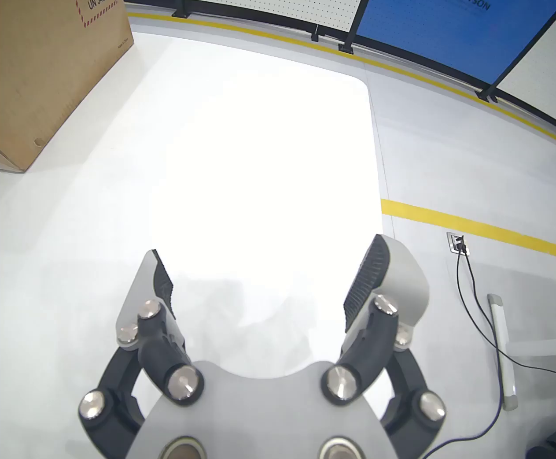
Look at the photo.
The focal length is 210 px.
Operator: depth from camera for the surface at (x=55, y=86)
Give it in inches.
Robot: 8.3 in
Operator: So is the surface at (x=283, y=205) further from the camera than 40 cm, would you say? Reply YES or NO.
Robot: NO
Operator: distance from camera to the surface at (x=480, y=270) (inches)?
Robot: 42.5 in
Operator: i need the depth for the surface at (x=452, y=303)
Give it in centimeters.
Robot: 95.5 cm
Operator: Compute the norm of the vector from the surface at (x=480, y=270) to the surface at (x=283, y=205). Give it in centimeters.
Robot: 137.3 cm
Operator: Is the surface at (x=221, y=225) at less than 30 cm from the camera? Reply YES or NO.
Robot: YES
